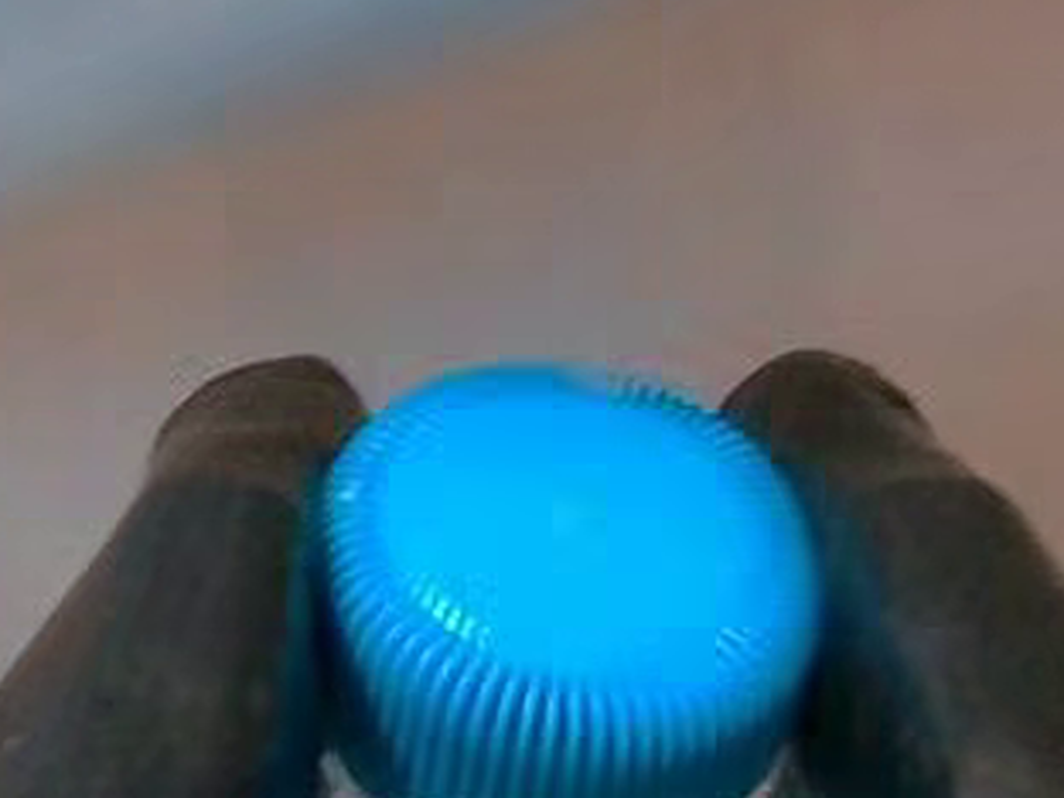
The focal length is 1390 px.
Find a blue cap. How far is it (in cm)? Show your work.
Position in the image: (574, 591)
Opposite edges: (335, 624), (816, 624)
Span in pixels = 816 − 335 = 481 px
True span ≈ 2.6 cm
Depth = focal length × true span / span in pixels = 1390 × 2.6 / 481 = 7.5 cm
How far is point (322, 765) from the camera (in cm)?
7.3
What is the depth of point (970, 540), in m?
0.069
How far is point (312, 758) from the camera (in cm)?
7.0
